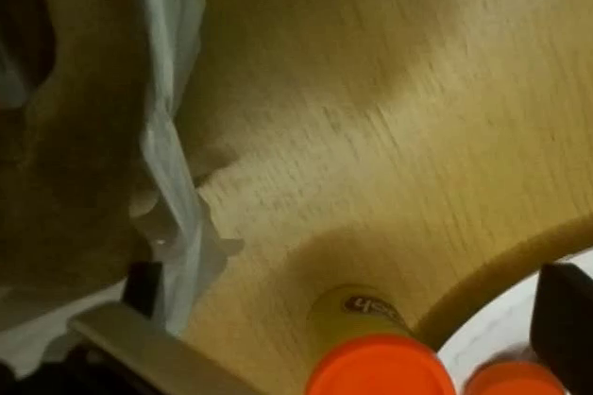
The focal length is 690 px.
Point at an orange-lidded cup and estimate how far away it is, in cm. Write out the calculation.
Location: (380, 386)
Opposite edges: (316, 359), (442, 365)
Size in the image = √((442 − 316)² + (365 − 359)²) = 126 px
Physical size ≈ 4.2 cm
Depth = focal length × physical size / size in the image = 690 × 4.2 / 126 = 23.0 cm
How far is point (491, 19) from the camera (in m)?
0.242
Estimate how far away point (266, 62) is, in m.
0.248
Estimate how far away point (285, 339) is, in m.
0.288
